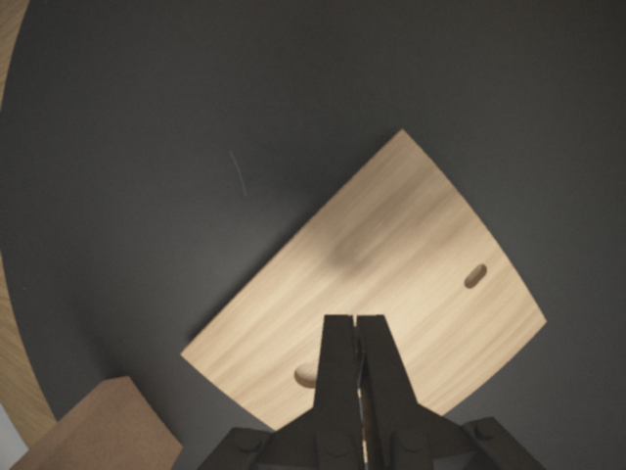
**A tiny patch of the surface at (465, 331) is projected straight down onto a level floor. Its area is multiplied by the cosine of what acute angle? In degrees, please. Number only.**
0

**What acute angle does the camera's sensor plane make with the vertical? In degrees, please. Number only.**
80

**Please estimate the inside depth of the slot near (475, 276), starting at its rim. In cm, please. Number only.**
0.5

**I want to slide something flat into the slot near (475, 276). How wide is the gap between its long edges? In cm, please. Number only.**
0.7

